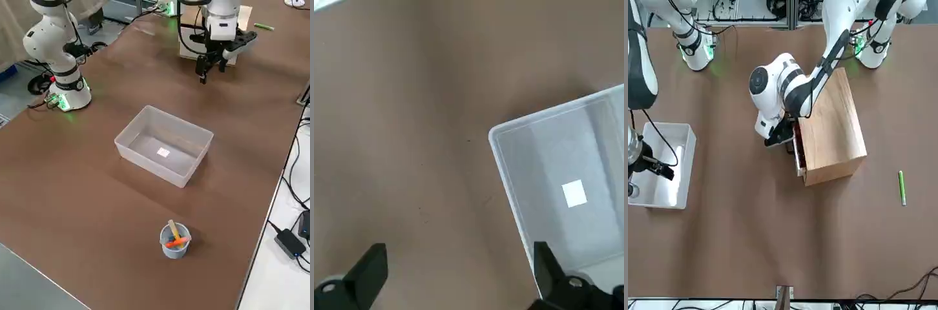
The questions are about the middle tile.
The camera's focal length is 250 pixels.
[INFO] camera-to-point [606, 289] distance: 0.406 metres
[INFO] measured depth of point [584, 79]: 0.431 metres
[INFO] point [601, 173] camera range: 0.445 metres
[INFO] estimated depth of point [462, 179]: 0.459 metres
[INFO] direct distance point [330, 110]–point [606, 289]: 0.569 metres
